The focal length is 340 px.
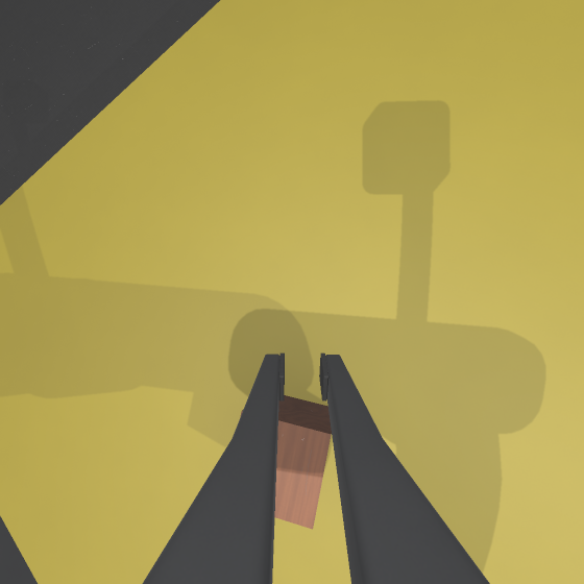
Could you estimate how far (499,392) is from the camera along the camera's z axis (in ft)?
0.56

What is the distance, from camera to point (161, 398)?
0.20 meters

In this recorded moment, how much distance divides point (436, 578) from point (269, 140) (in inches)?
7.87

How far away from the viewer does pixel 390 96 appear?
0.617 feet

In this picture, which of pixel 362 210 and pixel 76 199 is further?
pixel 76 199

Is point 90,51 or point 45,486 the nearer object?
point 45,486

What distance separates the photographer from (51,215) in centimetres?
22.0

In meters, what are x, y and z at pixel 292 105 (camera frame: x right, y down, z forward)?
(0.000, -0.108, 0.197)

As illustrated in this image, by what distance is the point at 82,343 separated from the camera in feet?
0.69

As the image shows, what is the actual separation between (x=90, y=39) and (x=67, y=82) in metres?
0.14

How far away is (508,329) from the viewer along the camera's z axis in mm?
172

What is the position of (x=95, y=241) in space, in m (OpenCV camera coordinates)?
(-0.123, -0.032, 0.213)

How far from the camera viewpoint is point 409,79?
0.613 ft

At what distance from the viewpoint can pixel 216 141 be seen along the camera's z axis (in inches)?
8.02

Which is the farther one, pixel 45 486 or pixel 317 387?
pixel 45 486

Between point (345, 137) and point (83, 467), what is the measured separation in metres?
0.25

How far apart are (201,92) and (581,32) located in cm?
20.5
